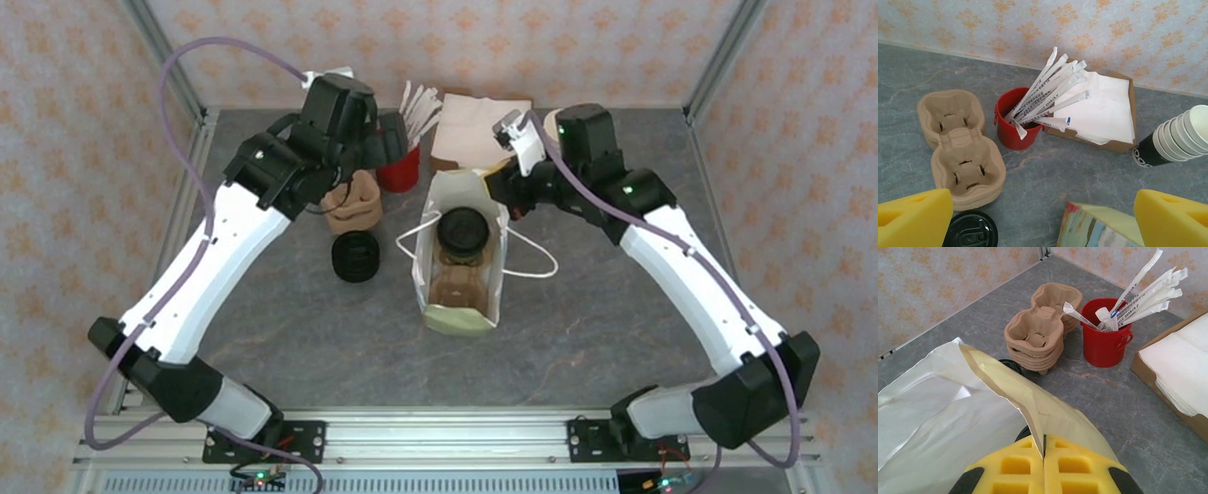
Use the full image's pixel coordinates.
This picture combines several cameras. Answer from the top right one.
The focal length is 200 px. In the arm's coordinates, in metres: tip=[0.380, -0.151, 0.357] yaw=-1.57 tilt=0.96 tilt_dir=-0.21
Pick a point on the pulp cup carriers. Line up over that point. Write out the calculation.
Pulp cup carriers: pixel (960, 149)
Spot straight below the gripper: (997, 221)
Offset right in the image ≈ -0.075 m
Offset up in the image ≈ 0.106 m
Image right, in the arm's axes = (cos(yaw), sin(yaw)) = (cos(-1.57), sin(-1.57)) = (0.001, -1.000)
Image up, in the arm's axes = (-sin(yaw), cos(yaw)) = (1.000, 0.001)
Move = offset right · image right + offset up · image up = -0.075 · (0.001, -1.000) + 0.106 · (1.000, 0.001) = (0.106, 0.075) m
Target = tip + move = (0.380, -0.151) + (0.106, 0.075) = (0.486, -0.076) m
Distance to move = √(0.106² + 0.075²) = 0.130 m
Lined up before the move (within 0.02 m)? 0.130 ≥ 0.02, so no
